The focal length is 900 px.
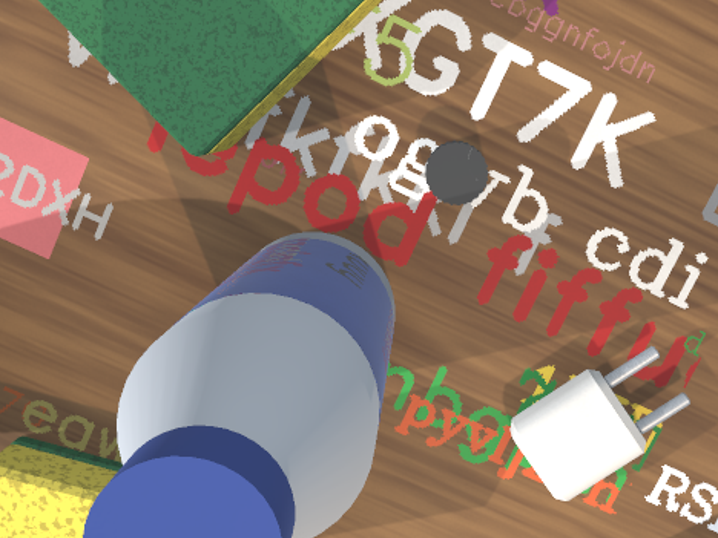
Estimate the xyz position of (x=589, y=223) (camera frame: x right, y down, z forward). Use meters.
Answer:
(0.074, -0.015, 0.283)

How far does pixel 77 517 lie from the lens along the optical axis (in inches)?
11.21

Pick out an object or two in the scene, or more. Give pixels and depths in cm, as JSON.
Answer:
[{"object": "sponge", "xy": [194, 5], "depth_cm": 24.5}, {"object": "bottle", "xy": [243, 437], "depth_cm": 14.8}, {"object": "plug", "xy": [586, 429], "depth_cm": 27.8}, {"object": "cap", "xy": [456, 172], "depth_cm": 27.1}]

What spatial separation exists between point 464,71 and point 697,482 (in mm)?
158

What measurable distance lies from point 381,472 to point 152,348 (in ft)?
0.459

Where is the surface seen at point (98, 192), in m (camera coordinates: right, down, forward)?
(-0.081, -0.024, 0.293)

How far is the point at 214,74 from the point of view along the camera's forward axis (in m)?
0.248

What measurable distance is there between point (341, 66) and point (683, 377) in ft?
0.490

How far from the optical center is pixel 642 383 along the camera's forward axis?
0.291 metres

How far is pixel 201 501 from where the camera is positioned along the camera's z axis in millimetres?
137

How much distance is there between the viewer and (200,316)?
182 millimetres

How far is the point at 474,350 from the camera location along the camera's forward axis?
0.293 m

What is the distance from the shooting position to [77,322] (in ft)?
0.988

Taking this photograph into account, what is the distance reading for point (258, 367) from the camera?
0.167 meters
